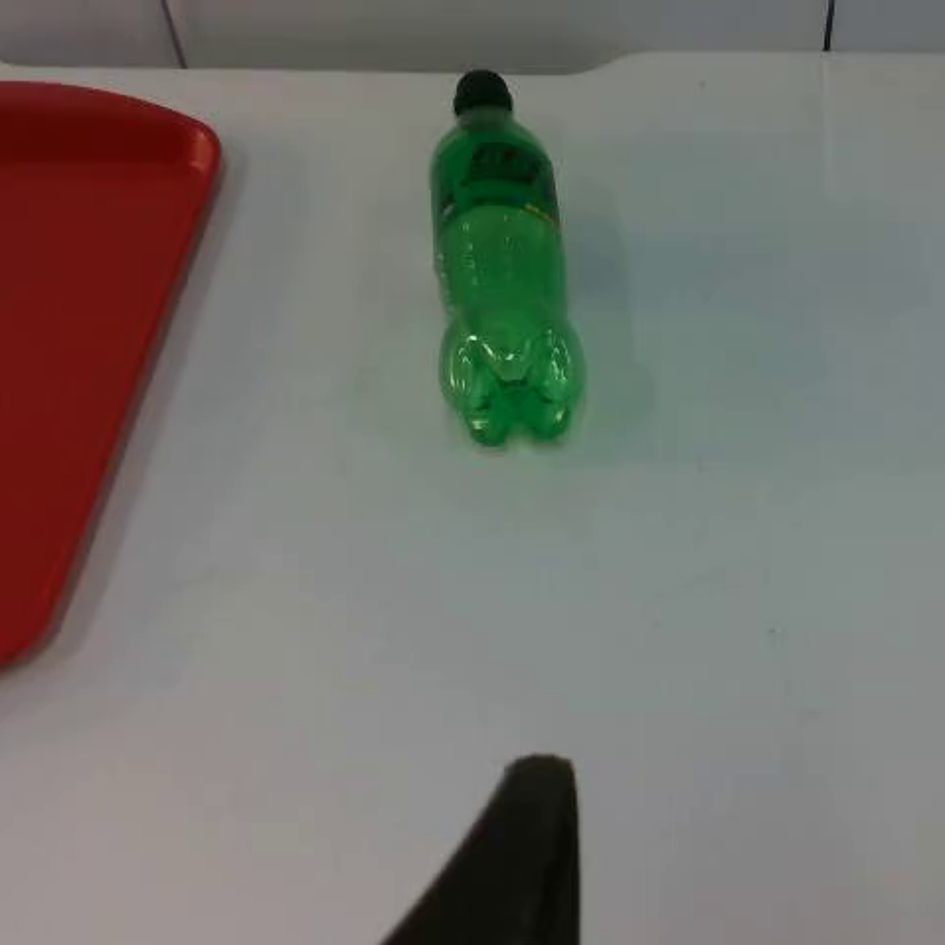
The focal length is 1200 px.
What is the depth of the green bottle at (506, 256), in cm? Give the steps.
Real size ~ 5.7 cm
Endpoints: (435, 260), (561, 254)
Apparent size = sqrt((561 - 435)**2 + (260 - 254)**2) = 126 px
Depth = focal length * real size / apparent size = 1200 * 5.7 / 126 = 54.3 cm
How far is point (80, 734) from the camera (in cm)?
43.7
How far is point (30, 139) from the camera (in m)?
0.66
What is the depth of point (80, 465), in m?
0.52
